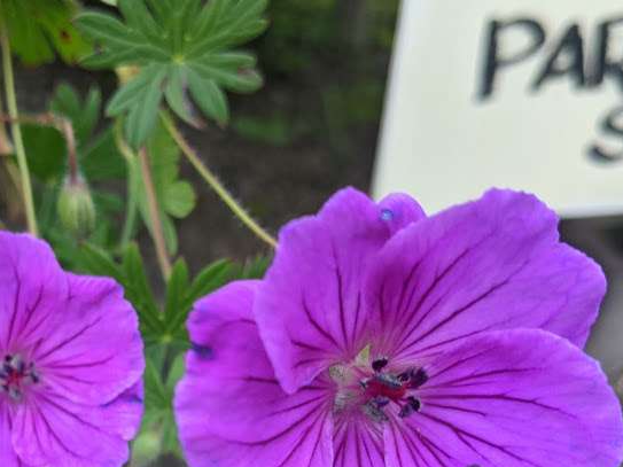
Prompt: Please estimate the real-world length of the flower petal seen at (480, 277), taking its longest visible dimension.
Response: 2.2 cm.

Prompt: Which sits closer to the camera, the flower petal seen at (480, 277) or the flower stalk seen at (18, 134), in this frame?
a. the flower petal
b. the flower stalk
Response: a. the flower petal

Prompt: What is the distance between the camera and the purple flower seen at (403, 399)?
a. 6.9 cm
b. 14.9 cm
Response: b. 14.9 cm

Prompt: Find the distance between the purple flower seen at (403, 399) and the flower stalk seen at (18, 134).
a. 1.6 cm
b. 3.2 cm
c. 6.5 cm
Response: c. 6.5 cm

